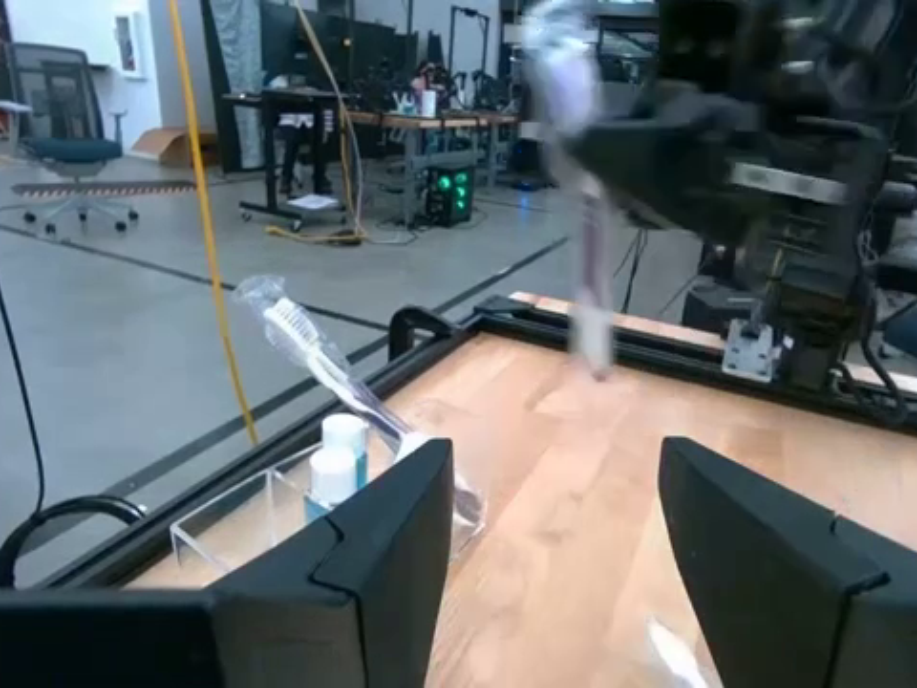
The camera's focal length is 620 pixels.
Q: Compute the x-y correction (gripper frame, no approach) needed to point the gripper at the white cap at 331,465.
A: 3.8 in to the left, then 4.4 in down
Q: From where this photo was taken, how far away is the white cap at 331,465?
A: 12.7 in
